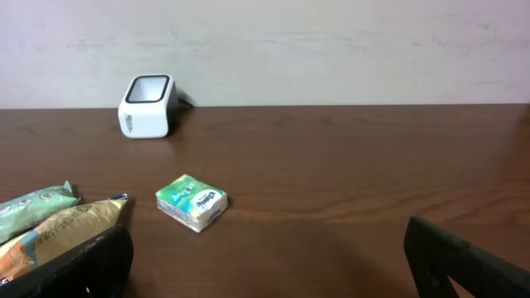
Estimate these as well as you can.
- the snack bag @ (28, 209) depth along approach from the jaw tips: 16.7 centimetres
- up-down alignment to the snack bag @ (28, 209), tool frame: down by 11.4 centimetres
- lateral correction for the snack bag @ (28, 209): left
